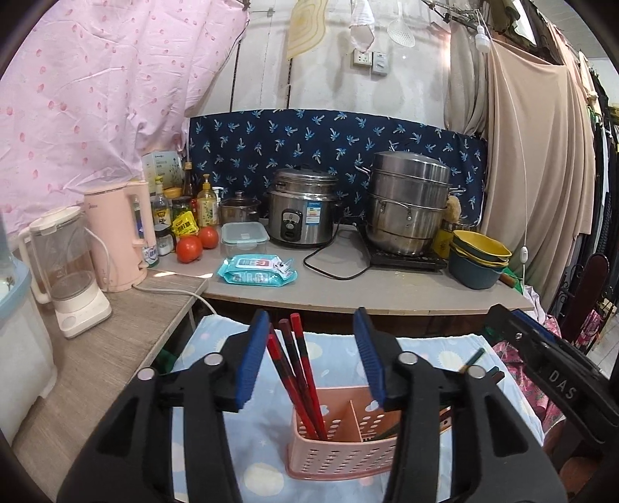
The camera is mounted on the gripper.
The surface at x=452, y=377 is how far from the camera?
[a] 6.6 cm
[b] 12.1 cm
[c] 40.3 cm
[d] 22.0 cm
[a]
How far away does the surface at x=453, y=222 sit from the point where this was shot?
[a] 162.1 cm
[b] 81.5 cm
[b]
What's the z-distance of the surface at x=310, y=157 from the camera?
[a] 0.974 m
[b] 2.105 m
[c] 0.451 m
[a]
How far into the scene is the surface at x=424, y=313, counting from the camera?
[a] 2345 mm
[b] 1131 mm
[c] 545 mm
[c]
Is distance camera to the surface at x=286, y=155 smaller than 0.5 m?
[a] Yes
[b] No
[b]
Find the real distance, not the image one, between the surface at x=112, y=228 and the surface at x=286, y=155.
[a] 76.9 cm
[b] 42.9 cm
[a]
